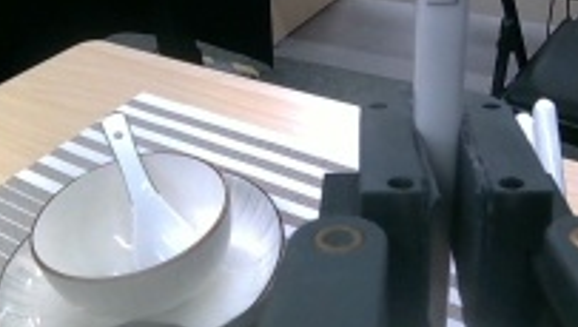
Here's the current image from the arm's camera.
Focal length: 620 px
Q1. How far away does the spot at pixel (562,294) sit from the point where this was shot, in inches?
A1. The spot at pixel (562,294) sits about 2.5 in away.

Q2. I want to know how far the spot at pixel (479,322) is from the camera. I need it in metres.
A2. 0.082 m, roughly.

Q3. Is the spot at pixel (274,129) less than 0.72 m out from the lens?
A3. Yes.

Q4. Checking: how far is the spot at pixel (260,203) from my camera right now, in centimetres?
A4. The camera is 45.3 cm from the spot at pixel (260,203).

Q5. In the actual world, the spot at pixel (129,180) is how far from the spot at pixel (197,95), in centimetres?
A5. Straight line: 23.0 cm.

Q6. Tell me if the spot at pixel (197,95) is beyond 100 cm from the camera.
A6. No.

